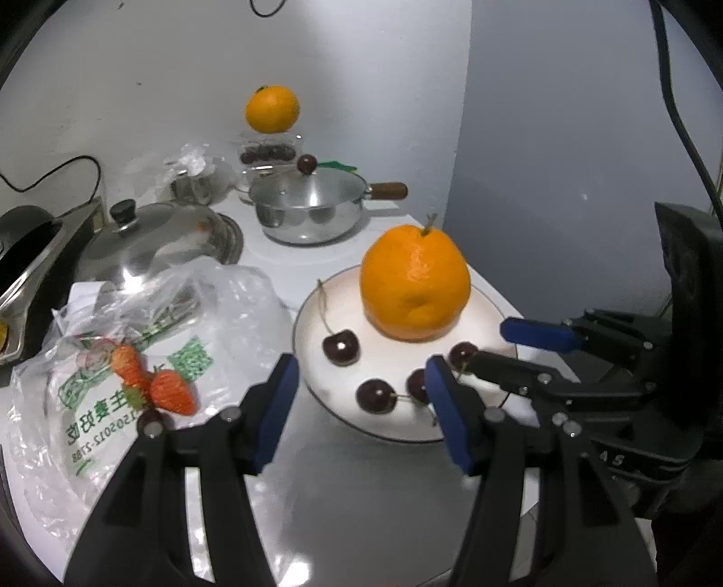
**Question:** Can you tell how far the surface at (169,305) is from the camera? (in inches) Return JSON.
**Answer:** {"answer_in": 8.3}

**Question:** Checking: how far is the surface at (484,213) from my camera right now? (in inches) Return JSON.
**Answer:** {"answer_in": 18.9}

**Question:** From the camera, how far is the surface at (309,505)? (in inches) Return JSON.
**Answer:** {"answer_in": 5.4}

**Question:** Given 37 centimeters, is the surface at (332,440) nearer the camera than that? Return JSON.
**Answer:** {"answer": true}

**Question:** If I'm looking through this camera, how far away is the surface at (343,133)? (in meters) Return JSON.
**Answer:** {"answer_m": 0.578}

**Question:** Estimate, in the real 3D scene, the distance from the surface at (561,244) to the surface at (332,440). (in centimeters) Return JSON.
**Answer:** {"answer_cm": 42.4}

